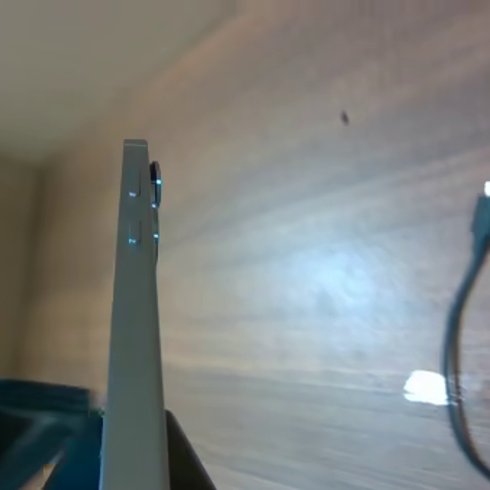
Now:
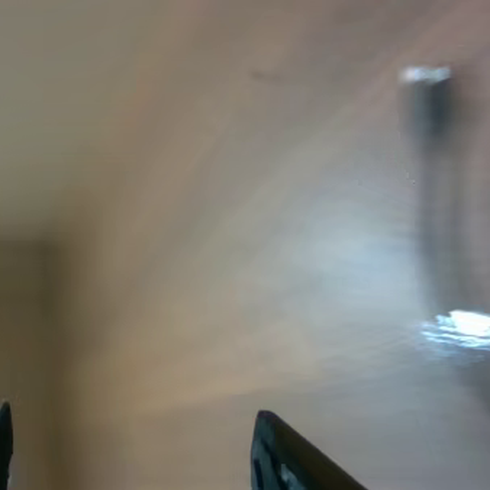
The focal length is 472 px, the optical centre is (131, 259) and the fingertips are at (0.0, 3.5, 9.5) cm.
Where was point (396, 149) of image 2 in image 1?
[437, 229]
